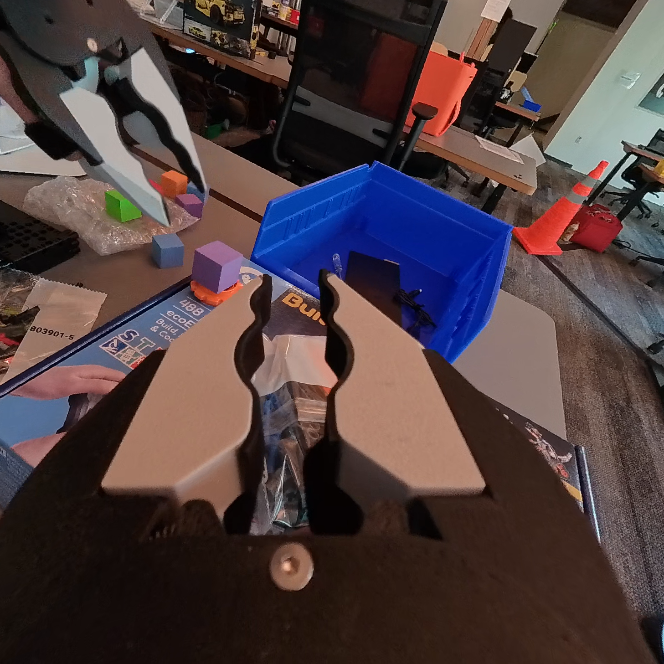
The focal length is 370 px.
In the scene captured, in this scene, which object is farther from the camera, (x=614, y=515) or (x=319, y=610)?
(x=614, y=515)

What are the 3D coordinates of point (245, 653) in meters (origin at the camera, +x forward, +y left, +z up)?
(0.043, 0.010, -0.036)

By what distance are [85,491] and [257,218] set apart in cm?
49.2

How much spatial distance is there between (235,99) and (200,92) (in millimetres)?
496

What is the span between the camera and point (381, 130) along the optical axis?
1345 mm

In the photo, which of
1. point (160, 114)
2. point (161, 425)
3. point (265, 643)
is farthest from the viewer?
point (160, 114)

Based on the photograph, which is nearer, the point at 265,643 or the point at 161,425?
the point at 265,643

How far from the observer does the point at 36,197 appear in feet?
1.097

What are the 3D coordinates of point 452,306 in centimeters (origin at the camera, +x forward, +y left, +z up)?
(47.6, -14.5, 3.6)

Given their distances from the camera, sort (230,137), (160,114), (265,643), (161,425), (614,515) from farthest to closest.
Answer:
1. (230,137)
2. (614,515)
3. (160,114)
4. (161,425)
5. (265,643)

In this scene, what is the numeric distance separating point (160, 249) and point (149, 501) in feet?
1.122

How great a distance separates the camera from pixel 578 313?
246.3 centimetres

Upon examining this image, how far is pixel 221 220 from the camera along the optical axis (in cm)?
47.0

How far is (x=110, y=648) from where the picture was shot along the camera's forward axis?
42 millimetres

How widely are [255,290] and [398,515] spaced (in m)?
0.078

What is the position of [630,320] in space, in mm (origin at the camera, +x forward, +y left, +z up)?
(2640, -1927, 104)

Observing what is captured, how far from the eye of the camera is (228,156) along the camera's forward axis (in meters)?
0.631

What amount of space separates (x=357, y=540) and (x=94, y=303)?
0.326m

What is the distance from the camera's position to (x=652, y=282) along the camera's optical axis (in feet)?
10.967

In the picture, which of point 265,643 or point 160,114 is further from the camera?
point 160,114

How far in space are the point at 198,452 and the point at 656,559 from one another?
67.10 inches

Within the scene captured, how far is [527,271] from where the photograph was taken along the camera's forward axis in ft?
8.881

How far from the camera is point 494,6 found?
489.5 cm
